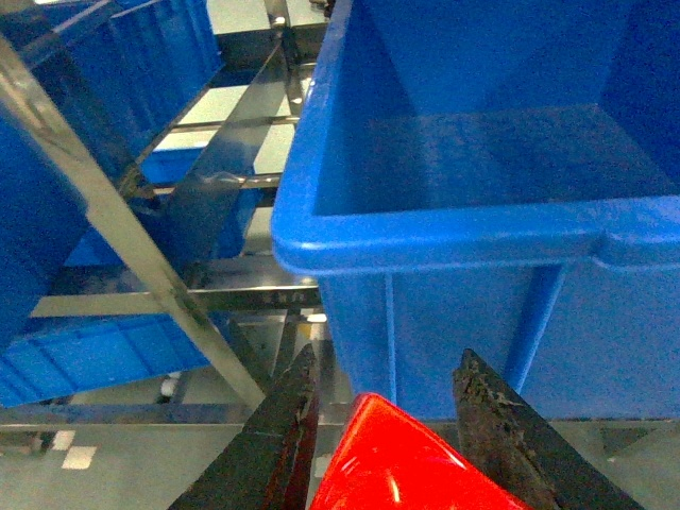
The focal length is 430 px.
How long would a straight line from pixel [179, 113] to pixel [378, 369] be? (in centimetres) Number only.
68.1
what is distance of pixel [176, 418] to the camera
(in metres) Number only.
0.758
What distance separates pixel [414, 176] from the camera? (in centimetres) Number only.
50.3
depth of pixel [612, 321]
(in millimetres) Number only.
187
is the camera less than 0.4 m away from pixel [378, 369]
yes
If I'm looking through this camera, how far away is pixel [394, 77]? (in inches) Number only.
22.2
